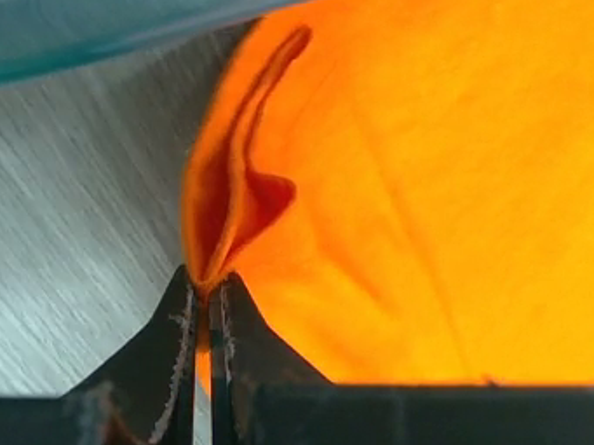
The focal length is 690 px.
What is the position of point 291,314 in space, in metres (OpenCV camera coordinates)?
(-0.002, 0.030, 0.225)

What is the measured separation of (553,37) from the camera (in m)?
0.26

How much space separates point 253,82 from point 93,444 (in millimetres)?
163

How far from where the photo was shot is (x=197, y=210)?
189 mm

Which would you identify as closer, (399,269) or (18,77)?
(18,77)

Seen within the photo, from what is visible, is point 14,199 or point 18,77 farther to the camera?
point 14,199

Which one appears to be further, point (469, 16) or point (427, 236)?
point (427, 236)

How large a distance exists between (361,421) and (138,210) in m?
0.17

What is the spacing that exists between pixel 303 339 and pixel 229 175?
6.8cm

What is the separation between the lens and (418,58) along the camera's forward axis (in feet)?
0.75

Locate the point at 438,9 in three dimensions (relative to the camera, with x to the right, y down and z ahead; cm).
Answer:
(4.5, -6.9, 22.5)

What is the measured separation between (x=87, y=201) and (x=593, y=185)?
21.9cm

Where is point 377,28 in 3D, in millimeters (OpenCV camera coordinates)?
(24, -60, 214)

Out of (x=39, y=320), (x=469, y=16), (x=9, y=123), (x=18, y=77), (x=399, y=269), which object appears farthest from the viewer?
(x=399, y=269)

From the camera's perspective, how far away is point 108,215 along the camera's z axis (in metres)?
0.19

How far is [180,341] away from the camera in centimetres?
10.3

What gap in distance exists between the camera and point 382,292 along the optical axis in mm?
251

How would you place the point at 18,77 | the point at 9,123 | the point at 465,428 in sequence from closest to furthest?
the point at 465,428, the point at 18,77, the point at 9,123

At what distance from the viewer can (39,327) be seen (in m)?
0.19

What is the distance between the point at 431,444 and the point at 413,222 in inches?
8.62

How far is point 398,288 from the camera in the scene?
255 millimetres

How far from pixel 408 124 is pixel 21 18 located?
168 mm

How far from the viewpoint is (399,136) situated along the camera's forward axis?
0.769 feet
